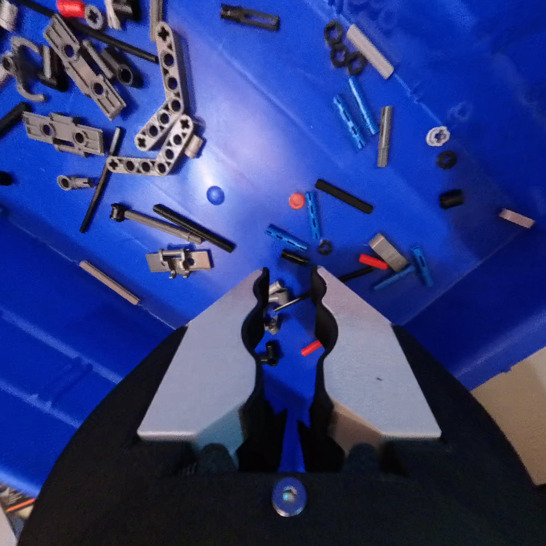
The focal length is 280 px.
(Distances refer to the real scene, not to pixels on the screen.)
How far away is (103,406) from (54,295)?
0.125 metres

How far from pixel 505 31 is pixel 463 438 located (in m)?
0.097

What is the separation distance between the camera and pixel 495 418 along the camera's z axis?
0.182 metres

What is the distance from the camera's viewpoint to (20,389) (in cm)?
12.6

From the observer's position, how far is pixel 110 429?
0.063 metres

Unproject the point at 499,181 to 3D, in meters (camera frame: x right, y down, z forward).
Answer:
(0.103, -0.040, 0.126)

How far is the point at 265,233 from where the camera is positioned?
155mm

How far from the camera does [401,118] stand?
0.130 meters

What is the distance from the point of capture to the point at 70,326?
15.7cm

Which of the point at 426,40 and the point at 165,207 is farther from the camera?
the point at 165,207

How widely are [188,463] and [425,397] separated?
0.057 metres

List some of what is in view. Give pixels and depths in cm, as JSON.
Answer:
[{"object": "big blue bin", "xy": [319, 114], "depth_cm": 13.6}]

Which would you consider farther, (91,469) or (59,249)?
(59,249)

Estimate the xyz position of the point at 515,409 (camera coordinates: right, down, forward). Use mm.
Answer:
(169, 96, 177)

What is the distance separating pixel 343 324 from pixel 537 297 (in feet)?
0.281

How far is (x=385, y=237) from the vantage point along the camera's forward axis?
0.488 ft

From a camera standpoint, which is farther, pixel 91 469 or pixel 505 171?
pixel 505 171

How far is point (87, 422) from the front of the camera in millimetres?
65
